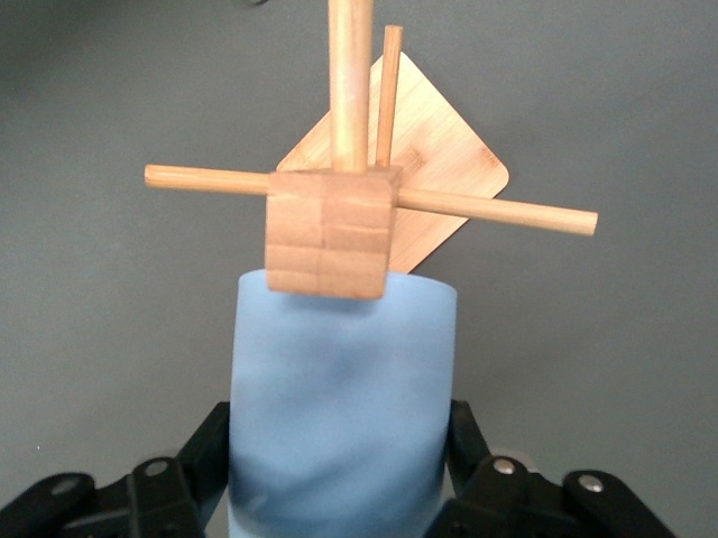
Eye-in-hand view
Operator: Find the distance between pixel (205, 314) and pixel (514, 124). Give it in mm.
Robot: 362 millimeters.
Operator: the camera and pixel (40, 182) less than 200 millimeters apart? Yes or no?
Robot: No.
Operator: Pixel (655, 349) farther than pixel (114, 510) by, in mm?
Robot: 328 millimeters.
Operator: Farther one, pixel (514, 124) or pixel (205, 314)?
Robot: Pixel (205, 314).
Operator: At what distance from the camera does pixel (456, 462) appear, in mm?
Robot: 131 millimeters.
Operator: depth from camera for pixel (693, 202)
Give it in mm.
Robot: 395 millimeters.
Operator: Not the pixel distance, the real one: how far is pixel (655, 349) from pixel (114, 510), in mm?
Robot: 483 millimeters.
